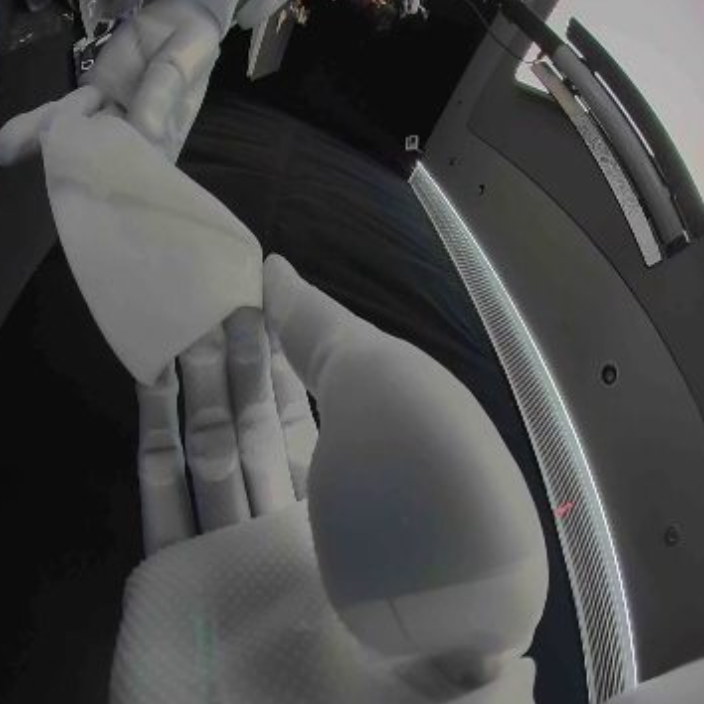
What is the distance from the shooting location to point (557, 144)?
1202 mm

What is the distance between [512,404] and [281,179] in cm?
165.5

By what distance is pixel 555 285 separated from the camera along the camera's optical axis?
128.0 cm

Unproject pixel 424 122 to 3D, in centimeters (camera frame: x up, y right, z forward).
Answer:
(189.7, 74.7, 234.2)

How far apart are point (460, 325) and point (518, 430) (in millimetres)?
595

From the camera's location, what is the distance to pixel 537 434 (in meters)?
1.25

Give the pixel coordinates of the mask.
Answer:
[142, 245]

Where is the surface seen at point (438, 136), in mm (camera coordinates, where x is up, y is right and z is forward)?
(1759, 876, 2330)

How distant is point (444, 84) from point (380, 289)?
7.057 feet

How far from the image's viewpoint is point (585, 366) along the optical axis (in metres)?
1.08

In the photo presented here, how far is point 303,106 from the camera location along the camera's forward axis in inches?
80.94

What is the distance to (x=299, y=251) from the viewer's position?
3.544 feet

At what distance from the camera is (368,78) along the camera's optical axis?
1.99 metres

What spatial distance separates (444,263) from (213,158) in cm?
161.0

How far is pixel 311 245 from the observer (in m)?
1.15

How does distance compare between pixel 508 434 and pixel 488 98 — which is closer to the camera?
pixel 508 434

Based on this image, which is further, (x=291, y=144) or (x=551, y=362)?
(x=291, y=144)
